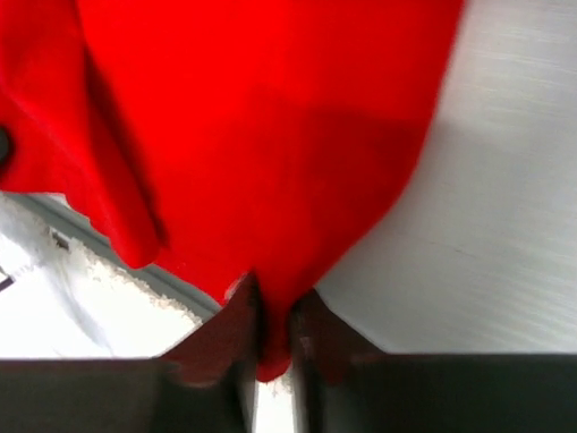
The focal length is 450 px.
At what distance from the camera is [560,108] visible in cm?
8.0

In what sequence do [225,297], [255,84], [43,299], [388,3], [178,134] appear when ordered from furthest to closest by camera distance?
[43,299]
[225,297]
[178,134]
[255,84]
[388,3]

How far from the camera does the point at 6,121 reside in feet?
0.642

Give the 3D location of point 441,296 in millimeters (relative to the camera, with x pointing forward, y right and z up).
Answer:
(117, 40, -21)

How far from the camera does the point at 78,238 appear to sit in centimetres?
24.8

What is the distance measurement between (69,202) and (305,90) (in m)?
0.155

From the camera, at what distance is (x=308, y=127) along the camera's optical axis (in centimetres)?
10.9

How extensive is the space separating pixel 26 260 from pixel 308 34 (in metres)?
0.312

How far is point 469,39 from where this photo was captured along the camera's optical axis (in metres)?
0.083

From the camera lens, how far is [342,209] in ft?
0.383

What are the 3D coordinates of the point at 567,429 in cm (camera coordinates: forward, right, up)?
(3.2, 2.0, -1.5)

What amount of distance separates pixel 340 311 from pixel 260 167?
0.055 metres

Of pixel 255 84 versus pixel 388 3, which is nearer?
pixel 388 3

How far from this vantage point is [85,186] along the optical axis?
0.190 m

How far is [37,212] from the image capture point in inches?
10.61

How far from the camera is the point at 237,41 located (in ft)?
0.361

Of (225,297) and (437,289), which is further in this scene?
(225,297)

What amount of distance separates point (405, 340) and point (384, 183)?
5.3 centimetres

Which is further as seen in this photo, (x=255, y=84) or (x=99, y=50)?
(x=99, y=50)

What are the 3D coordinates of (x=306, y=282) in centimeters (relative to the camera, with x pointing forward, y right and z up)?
(13.1, 0.5, -1.9)

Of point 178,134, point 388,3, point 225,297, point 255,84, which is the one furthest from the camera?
point 225,297

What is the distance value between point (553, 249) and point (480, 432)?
75mm

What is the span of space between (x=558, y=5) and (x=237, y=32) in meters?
0.068
